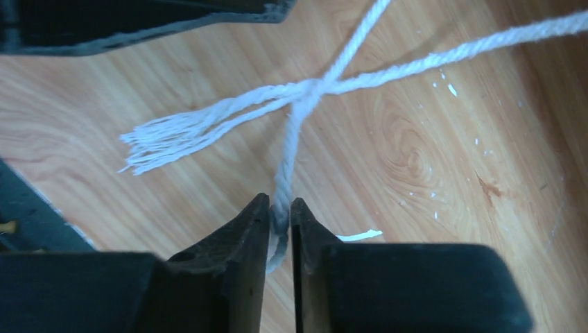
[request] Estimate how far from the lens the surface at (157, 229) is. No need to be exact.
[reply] The depth is 15 cm.
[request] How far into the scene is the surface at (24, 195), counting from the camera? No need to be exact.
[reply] Somewhere near 15 cm.
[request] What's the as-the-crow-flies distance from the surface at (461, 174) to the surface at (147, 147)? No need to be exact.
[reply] Just about 19 cm.
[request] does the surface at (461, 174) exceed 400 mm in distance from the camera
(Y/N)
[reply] N.
